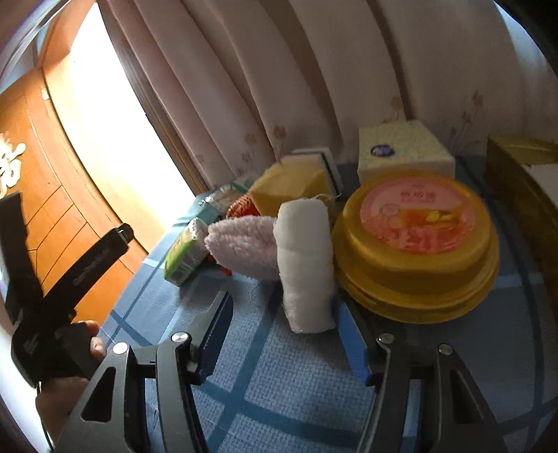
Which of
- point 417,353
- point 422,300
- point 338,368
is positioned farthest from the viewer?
point 338,368

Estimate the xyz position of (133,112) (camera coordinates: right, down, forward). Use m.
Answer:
(-0.609, -0.529, 0.605)

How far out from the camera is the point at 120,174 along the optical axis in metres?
0.882

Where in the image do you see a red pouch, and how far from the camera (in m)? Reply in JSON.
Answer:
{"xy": [242, 207], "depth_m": 0.226}

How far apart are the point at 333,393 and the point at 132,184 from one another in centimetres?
127.8

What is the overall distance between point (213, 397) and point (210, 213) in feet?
0.654

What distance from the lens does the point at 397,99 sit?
20.0 centimetres

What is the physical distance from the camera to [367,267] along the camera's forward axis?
4.06 inches

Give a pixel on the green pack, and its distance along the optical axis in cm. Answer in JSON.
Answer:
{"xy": [185, 254], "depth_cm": 20.8}

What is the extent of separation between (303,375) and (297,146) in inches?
11.10

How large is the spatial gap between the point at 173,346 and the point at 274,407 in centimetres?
8.2

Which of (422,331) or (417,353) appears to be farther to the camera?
(422,331)

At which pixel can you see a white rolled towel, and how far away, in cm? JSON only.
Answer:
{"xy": [305, 268], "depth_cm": 11.6}

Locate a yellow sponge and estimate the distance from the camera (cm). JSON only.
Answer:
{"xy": [289, 188], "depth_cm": 15.8}

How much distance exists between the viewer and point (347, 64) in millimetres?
184

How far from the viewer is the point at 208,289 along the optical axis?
0.667ft

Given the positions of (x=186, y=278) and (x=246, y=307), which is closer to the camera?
(x=246, y=307)

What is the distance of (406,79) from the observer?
0.580 feet

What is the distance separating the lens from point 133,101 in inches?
22.29

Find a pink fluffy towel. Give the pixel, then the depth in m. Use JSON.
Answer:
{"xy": [244, 244], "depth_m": 0.146}

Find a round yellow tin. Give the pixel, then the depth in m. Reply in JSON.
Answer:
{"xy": [415, 237], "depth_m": 0.094}

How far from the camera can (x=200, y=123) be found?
28.7 cm

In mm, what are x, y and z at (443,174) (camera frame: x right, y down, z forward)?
(140, -57, 140)
